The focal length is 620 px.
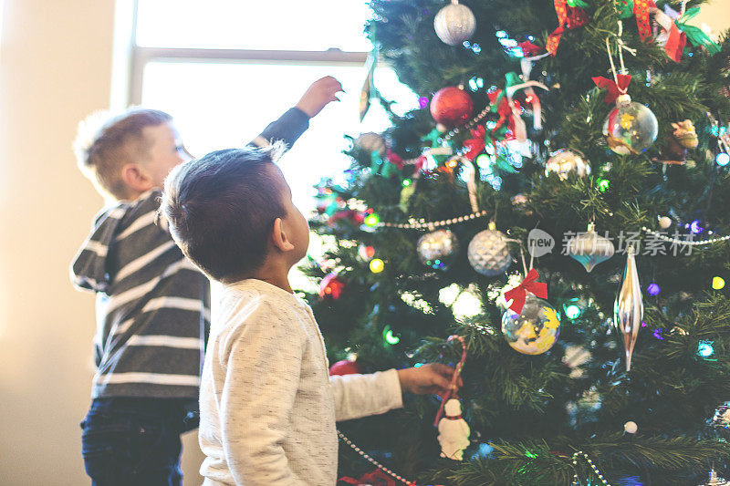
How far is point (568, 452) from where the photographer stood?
3.47 feet

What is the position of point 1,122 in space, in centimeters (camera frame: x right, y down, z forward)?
(-121, -40, 206)

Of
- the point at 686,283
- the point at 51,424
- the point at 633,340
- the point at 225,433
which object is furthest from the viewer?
the point at 51,424

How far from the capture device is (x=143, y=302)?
1.23m

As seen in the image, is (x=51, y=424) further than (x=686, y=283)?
Yes

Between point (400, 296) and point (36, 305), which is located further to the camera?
point (36, 305)

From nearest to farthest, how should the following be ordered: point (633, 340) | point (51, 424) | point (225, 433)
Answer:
1. point (225, 433)
2. point (633, 340)
3. point (51, 424)

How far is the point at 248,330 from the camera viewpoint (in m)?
0.85

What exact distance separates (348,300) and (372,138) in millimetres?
344

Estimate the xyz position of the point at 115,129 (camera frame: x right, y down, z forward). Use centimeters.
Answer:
(-54, -25, 134)

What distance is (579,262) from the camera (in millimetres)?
1110

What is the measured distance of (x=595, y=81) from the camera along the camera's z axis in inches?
42.1

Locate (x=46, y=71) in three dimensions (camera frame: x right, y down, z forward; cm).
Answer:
(-105, -57, 204)

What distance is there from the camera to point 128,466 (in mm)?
1131

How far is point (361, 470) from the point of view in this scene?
46.7 inches

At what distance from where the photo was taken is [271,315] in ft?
2.84

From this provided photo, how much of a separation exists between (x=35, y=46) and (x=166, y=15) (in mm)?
474

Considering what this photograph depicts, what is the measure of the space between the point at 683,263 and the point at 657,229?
0.09 m

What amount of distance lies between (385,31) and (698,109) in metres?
0.63

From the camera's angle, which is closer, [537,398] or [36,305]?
[537,398]

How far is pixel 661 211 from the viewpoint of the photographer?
118 centimetres

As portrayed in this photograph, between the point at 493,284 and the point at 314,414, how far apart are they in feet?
1.57

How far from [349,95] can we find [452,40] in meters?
0.97
